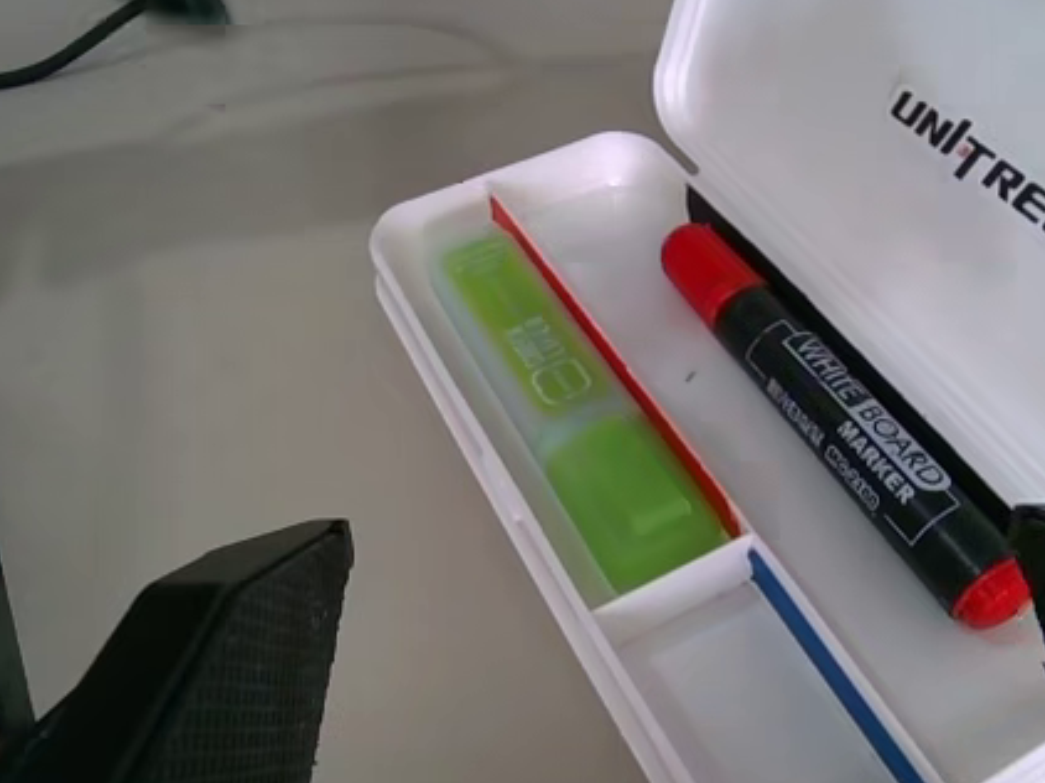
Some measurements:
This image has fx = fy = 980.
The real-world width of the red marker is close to 0.02 metres.
